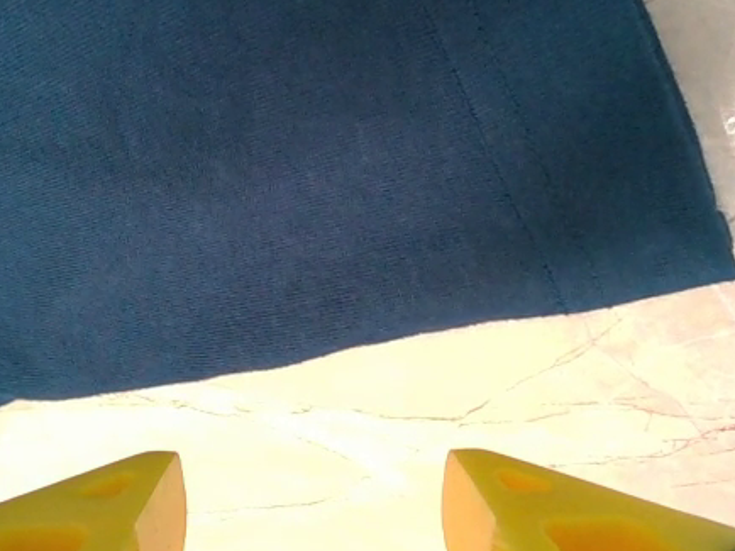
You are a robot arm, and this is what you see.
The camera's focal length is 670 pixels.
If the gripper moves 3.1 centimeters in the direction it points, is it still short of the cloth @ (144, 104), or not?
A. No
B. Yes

B

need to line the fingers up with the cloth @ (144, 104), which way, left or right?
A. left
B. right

A

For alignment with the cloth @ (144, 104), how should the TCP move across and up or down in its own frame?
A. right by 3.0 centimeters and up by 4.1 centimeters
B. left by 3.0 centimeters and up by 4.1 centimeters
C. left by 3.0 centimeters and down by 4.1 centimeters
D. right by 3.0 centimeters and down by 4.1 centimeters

B

